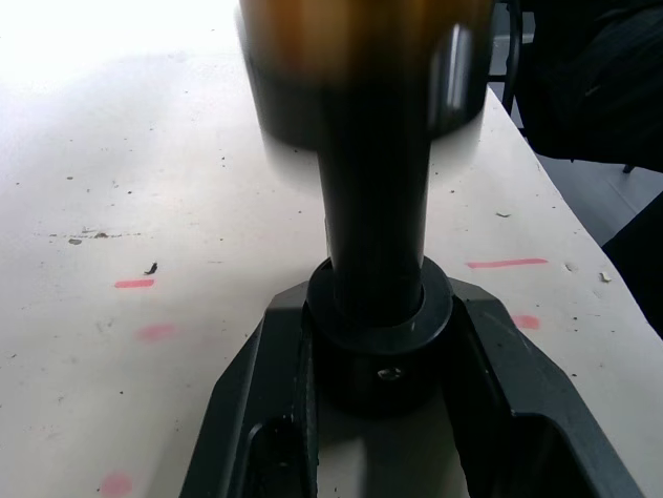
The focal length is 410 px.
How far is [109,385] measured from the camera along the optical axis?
9.4 cm

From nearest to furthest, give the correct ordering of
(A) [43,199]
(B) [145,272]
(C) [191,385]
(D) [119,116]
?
(C) [191,385], (B) [145,272], (A) [43,199], (D) [119,116]

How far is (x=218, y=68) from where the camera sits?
0.223 meters

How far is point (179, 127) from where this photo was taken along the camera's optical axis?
17.8cm

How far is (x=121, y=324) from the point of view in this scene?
10.6 cm

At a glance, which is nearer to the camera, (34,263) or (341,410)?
(341,410)

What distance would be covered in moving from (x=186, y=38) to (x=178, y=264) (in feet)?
0.673

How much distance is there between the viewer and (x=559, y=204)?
13.7cm

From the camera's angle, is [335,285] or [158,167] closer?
[335,285]

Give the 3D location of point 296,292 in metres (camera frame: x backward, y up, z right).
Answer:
(-0.083, -0.009, -0.007)

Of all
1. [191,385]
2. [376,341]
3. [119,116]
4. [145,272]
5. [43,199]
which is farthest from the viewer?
[119,116]

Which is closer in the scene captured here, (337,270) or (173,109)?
(337,270)

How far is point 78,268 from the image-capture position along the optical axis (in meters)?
0.121

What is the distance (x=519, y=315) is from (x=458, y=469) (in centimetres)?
4.3

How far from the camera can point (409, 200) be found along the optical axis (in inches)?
2.33

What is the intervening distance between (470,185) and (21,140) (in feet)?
0.614

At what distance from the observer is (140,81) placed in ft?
0.710

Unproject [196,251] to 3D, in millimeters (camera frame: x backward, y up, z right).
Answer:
(-123, -1, -40)

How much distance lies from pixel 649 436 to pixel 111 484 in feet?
0.355

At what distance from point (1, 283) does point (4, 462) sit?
57 mm

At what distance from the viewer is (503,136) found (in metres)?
0.167

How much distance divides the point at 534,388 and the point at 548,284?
0.060 m

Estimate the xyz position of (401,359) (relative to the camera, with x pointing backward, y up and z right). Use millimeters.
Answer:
(-70, -19, 12)
